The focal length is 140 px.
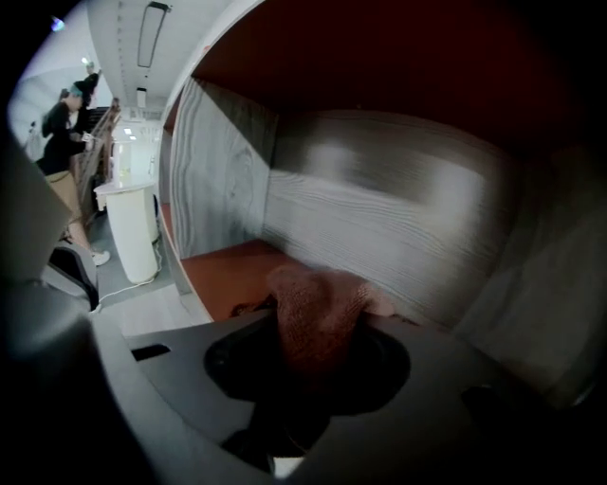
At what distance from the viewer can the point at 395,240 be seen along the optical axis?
0.428 feet

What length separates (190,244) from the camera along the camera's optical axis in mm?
147

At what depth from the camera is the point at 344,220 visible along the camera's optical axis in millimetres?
157

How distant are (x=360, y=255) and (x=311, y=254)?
2.60 inches

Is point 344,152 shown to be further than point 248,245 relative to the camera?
No

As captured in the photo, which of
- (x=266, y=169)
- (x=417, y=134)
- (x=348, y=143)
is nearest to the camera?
(x=417, y=134)

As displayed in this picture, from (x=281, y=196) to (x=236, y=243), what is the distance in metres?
0.100

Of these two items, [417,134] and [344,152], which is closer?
[417,134]

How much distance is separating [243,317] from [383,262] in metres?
0.139

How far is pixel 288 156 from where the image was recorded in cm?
18.1

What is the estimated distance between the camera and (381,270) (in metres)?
0.144

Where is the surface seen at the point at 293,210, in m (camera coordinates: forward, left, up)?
(0.196, 0.018, 0.040)

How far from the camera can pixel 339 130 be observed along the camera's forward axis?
136 mm

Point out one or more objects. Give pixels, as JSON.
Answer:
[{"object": "cloth", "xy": [318, 316]}]

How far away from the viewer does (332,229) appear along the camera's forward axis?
0.168 m

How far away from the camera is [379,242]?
0.460 ft

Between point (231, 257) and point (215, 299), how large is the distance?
0.074 m

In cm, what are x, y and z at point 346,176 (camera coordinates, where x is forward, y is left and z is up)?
(14.5, -4.4, 6.8)
